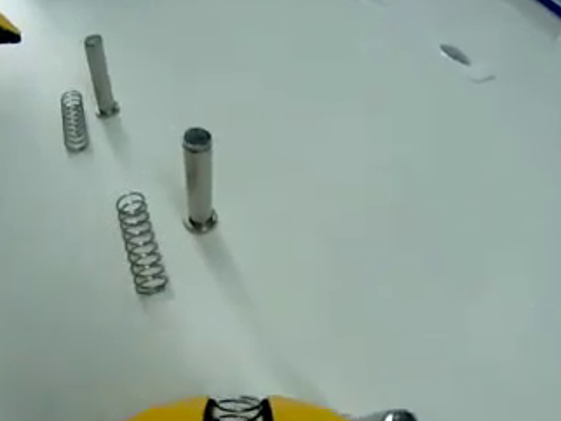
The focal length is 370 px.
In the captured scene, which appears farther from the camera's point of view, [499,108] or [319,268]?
[499,108]

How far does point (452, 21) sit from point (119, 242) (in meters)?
0.533

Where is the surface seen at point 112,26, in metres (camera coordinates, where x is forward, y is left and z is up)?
(0.302, 0.160, 0.185)

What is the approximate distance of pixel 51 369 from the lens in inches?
5.07

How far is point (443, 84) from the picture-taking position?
1.048 feet

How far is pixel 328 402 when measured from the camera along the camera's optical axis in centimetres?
14.4

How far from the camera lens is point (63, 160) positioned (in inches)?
7.78

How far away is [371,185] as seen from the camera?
221 millimetres

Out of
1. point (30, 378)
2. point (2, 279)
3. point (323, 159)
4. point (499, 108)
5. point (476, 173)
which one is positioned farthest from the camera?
point (499, 108)

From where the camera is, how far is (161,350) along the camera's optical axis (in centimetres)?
14.5

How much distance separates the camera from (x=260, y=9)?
353 mm

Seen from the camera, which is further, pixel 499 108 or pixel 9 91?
pixel 499 108

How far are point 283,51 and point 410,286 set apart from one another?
0.735ft

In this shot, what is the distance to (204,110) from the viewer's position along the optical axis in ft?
0.786

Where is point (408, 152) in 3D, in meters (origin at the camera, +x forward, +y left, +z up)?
(0.247, -0.091, 0.041)

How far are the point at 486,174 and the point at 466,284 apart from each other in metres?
0.106

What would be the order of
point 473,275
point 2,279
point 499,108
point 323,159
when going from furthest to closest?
point 499,108 > point 323,159 > point 473,275 > point 2,279

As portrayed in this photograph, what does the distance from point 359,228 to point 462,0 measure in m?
0.630

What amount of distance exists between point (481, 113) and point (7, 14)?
0.559 meters

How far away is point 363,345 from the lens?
0.530ft

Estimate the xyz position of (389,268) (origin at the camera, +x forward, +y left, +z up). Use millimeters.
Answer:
(189, -58, -30)

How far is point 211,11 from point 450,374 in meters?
0.375

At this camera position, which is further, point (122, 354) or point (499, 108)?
point (499, 108)
